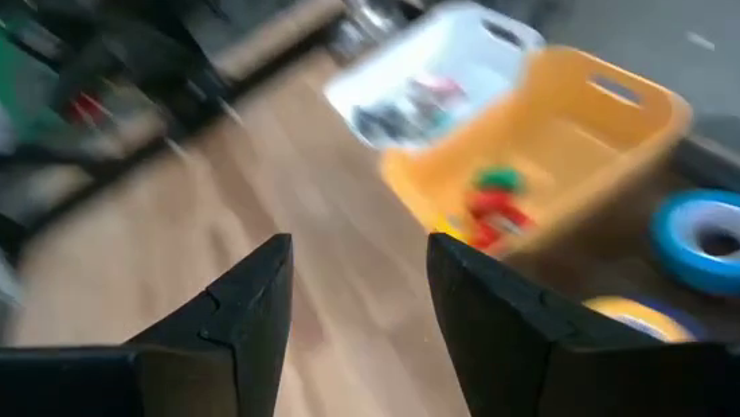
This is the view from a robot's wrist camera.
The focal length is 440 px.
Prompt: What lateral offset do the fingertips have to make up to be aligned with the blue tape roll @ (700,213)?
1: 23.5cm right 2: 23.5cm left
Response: 1

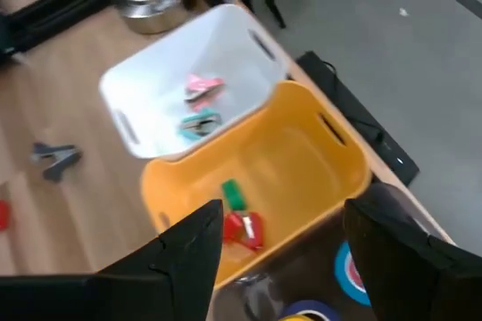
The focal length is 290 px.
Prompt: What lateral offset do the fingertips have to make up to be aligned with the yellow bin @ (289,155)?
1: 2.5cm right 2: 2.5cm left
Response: 1

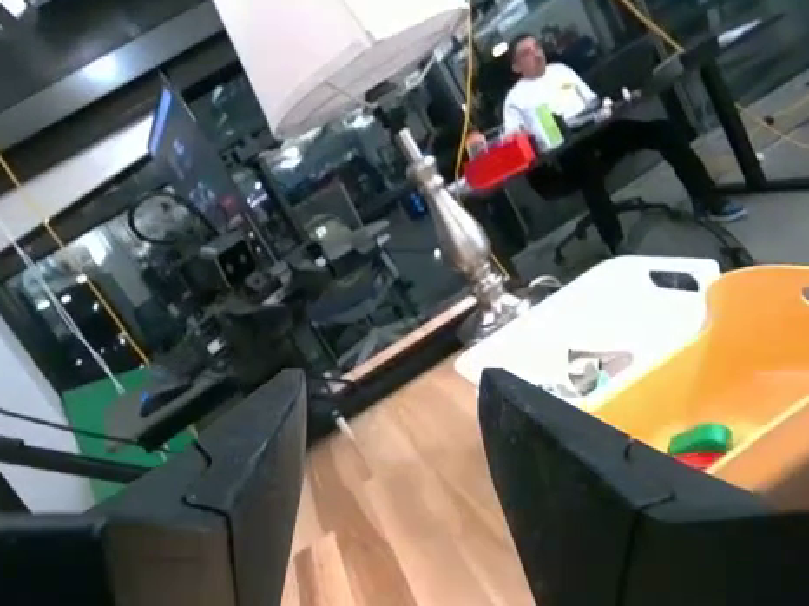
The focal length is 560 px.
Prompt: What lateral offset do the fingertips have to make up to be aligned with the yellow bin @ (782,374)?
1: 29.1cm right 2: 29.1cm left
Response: 1

